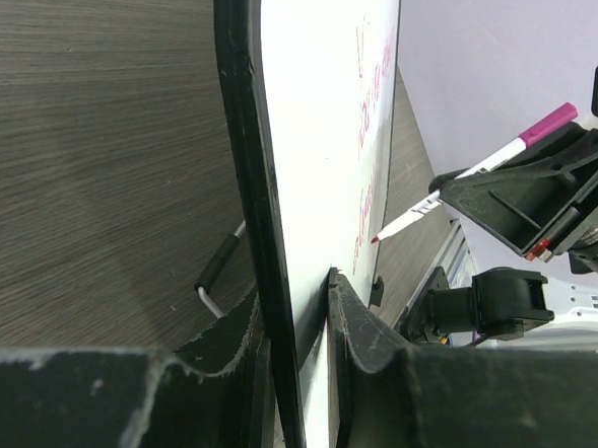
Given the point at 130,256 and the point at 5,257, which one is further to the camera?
the point at 130,256

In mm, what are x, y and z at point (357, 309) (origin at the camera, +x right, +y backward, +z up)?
(16, -110, -24)

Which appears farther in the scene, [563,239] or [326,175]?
[563,239]

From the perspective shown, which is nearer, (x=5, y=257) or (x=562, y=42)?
(x=5, y=257)

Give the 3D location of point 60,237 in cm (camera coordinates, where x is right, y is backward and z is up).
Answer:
(-12.5, -21.0, -0.7)

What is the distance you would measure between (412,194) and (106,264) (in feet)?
1.714

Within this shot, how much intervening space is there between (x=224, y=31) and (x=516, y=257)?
2.838 ft

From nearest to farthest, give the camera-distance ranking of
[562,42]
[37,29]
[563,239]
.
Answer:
[37,29]
[563,239]
[562,42]

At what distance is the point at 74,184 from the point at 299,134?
174 millimetres

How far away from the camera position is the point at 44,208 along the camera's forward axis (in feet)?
0.678

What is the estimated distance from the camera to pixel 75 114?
9.09 inches

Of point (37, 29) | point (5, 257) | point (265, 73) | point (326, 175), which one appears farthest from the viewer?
point (37, 29)

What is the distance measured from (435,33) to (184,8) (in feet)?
1.790

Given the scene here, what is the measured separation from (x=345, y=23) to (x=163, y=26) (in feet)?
0.695

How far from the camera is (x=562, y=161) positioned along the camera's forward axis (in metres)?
0.272

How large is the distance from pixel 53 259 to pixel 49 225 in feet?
0.059

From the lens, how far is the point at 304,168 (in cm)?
10.5

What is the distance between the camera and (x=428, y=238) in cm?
66.7

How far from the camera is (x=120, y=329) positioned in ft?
0.732

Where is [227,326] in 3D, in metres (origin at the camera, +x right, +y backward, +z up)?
(-0.018, -0.098, -0.025)

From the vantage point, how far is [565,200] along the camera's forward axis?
27.8 centimetres

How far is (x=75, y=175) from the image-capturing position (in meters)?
0.223

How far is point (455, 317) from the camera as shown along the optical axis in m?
0.536
